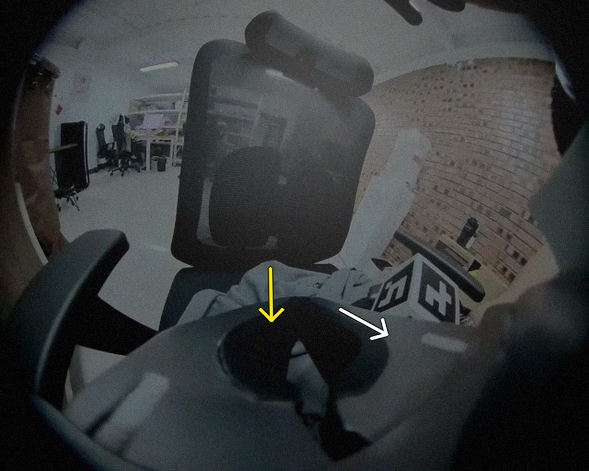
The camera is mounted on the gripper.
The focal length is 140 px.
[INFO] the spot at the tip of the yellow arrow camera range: 2.7 in.
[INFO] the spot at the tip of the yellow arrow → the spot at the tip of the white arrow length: 2.3 in.
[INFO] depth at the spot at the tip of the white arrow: 1.9 in.
